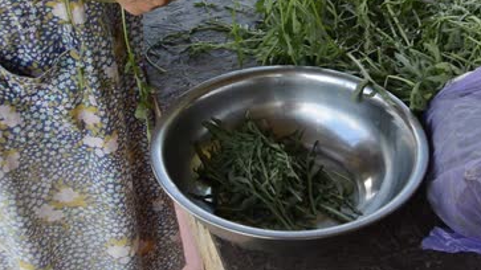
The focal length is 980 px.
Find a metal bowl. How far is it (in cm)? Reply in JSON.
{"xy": [322, 119], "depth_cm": 124.0}
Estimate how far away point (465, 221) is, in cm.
104.8
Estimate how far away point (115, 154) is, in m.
1.271
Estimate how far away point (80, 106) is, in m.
1.223
